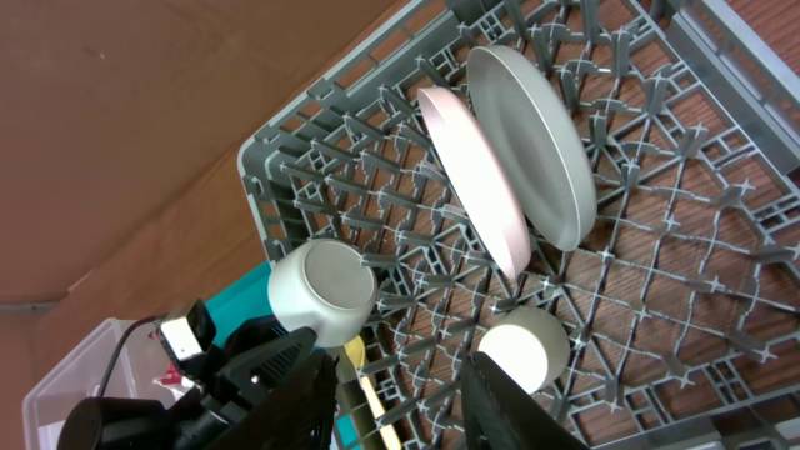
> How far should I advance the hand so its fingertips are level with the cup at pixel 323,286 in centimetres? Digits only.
26.3
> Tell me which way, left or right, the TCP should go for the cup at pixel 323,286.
left
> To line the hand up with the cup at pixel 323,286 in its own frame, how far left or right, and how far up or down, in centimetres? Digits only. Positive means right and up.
-7.3, -15.1
